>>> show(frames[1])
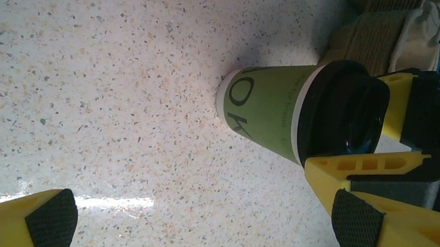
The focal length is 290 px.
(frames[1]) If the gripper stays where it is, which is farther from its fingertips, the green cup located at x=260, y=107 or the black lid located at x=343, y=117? the green cup
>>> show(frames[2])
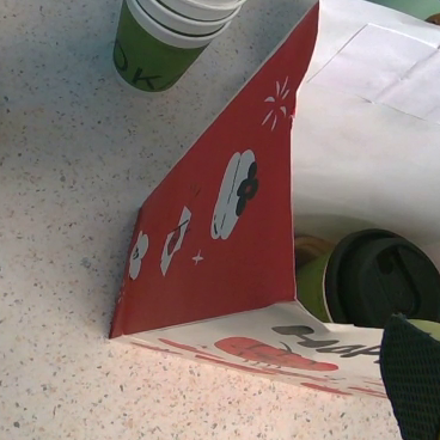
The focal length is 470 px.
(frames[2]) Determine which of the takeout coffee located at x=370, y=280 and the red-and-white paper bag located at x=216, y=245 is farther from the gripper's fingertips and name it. the takeout coffee
